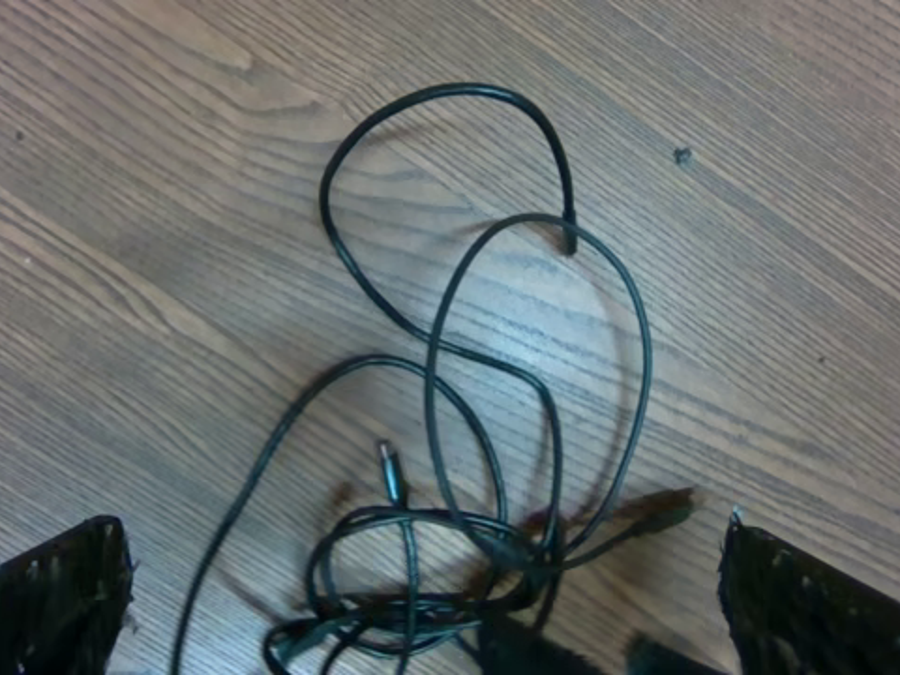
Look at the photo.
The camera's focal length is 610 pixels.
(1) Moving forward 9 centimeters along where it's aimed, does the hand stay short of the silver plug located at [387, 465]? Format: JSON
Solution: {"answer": true}
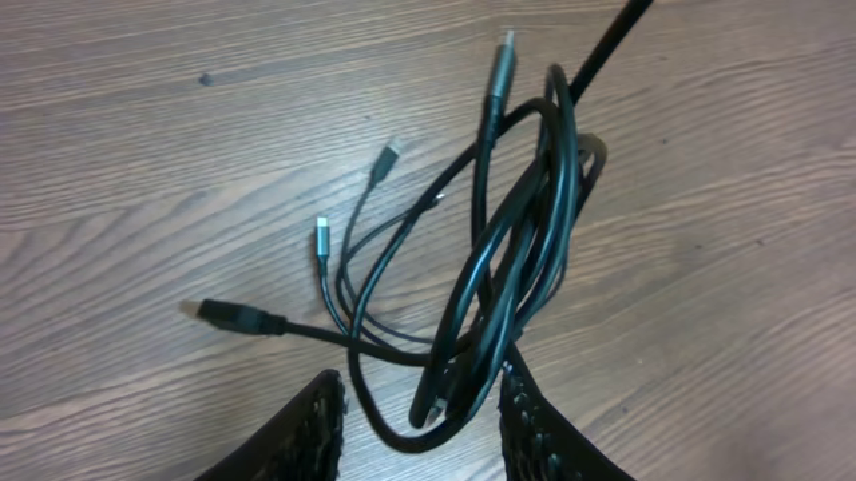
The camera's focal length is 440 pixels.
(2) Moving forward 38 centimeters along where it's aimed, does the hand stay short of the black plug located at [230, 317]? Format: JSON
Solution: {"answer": false}
